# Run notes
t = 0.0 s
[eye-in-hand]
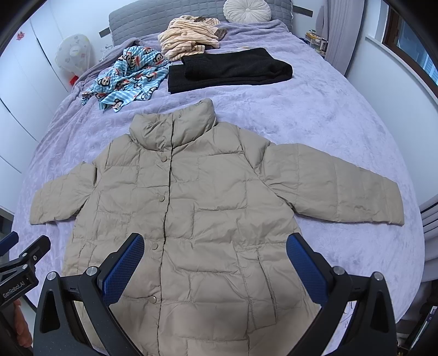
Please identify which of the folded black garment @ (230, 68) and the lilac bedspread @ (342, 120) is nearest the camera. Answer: lilac bedspread
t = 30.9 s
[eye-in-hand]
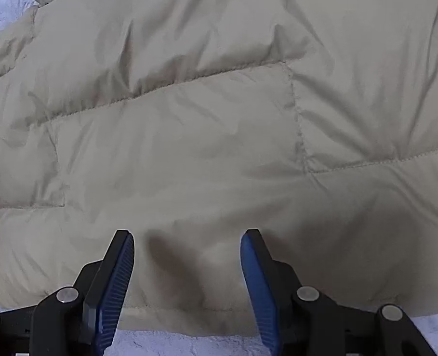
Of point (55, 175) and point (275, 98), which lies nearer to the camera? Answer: point (275, 98)
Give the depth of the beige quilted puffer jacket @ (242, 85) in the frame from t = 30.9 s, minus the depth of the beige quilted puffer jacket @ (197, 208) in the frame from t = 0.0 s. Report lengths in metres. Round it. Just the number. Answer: -0.19
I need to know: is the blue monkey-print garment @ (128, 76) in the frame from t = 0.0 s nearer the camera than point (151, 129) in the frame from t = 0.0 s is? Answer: No.
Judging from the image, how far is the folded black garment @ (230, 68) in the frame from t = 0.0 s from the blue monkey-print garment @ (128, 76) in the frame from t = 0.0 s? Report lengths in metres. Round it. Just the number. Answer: 0.46
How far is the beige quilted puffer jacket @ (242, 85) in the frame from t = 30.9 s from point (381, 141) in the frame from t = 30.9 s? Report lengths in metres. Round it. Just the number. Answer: 0.07
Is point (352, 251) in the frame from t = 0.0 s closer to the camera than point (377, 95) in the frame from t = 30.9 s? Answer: No.
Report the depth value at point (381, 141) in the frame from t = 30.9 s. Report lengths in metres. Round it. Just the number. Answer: 0.13
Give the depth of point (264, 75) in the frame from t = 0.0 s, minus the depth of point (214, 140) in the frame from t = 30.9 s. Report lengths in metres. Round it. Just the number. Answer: 0.37
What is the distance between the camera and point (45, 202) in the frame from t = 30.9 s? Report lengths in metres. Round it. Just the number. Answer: 0.17
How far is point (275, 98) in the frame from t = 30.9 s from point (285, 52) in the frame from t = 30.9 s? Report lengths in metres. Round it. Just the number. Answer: 0.02
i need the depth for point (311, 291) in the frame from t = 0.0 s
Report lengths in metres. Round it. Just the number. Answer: 0.07
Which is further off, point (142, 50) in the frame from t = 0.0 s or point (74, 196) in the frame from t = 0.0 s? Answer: point (142, 50) in the frame from t = 0.0 s
